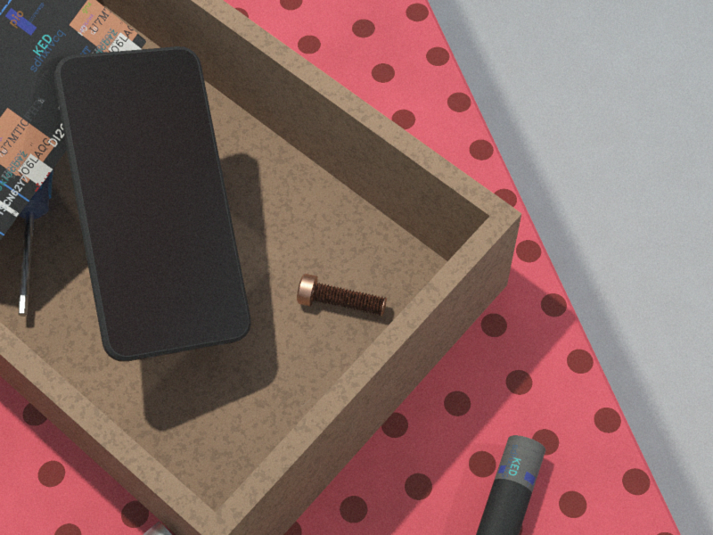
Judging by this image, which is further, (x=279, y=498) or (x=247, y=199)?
(x=247, y=199)

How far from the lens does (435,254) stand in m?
0.65

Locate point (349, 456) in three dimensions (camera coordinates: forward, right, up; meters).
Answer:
(0.595, -0.003, -0.088)

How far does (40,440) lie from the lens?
608 mm

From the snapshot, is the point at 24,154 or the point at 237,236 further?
the point at 237,236

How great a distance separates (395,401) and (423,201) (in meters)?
0.10

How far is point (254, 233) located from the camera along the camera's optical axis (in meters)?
0.65

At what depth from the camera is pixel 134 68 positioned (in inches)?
23.29

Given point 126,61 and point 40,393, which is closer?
point 40,393

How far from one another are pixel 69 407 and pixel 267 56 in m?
0.20

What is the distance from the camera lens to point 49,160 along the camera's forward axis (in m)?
0.59

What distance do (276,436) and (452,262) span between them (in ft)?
0.40

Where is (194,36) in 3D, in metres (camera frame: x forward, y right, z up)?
(0.659, -0.084, 0.120)

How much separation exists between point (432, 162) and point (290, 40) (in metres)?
0.16

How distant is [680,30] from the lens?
62.01 inches

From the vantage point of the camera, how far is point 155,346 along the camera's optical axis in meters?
0.57

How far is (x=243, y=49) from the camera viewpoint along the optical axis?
628 millimetres

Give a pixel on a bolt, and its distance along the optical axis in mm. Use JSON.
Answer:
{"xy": [338, 296], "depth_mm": 623}
